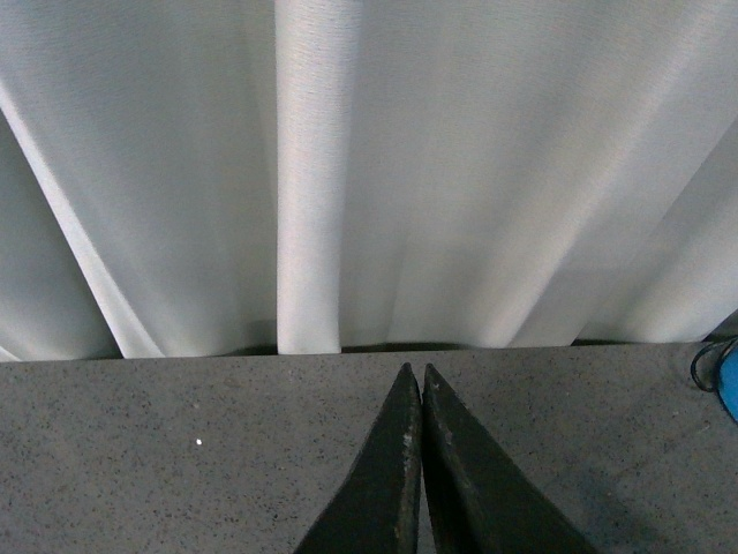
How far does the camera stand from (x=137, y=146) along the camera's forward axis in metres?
0.243

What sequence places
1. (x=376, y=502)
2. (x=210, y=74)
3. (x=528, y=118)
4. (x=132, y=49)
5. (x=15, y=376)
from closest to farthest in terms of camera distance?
(x=376, y=502) < (x=132, y=49) < (x=210, y=74) < (x=528, y=118) < (x=15, y=376)

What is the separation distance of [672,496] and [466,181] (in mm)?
293

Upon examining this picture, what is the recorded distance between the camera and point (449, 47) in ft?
0.804

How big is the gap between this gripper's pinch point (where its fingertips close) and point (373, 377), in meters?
0.305

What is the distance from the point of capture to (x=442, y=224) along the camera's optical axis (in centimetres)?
34.8

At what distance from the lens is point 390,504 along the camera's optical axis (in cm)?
6.2

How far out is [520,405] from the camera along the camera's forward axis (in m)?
0.397

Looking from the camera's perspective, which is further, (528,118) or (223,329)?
(223,329)

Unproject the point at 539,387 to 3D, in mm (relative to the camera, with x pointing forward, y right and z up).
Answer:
(412, 153, -93)

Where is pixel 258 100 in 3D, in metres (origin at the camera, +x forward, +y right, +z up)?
(0.277, -0.066, 0.111)

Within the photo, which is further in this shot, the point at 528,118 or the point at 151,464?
the point at 151,464

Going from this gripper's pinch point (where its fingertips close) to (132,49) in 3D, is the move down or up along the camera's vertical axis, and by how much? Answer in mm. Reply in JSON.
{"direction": "up", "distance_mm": 132}

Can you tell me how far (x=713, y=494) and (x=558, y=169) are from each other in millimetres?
287

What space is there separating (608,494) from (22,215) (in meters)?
0.458

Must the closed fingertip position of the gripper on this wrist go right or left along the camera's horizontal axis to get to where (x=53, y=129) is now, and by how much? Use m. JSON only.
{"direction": "left", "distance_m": 0.154}

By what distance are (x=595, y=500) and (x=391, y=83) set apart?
1.087 ft

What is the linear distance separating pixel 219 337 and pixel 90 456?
0.126 meters

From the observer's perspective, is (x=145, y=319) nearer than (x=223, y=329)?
Yes

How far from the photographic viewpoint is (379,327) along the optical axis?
429 millimetres

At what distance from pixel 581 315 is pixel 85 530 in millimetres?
416

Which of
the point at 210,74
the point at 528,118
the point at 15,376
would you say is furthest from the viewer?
the point at 15,376

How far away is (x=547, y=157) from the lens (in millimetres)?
307

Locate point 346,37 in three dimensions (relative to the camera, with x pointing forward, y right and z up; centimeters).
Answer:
(18.6, -0.9, 10.0)

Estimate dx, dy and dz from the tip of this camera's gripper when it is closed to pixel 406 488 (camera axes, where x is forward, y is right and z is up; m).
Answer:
(-0.037, -0.004, -0.007)

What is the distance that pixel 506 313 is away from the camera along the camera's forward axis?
0.409 meters

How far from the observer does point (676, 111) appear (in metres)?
0.251
